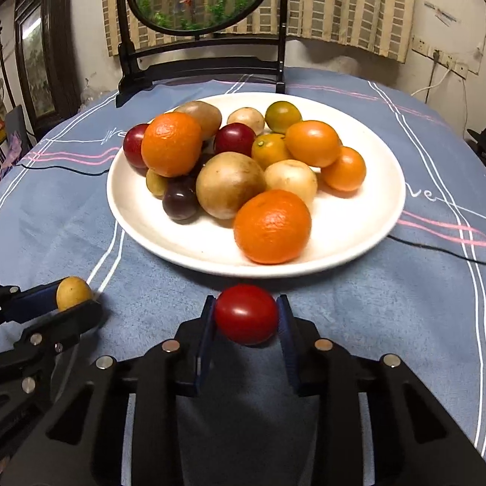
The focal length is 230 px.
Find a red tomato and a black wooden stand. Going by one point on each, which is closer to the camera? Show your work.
Red tomato: at (245, 314), depth: about 10.2 cm
Black wooden stand: at (199, 71), depth: about 37.5 cm
Depths: 10.2 < 37.5
Answer: red tomato
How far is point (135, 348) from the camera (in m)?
0.113
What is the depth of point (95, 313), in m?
0.107
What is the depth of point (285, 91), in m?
0.352
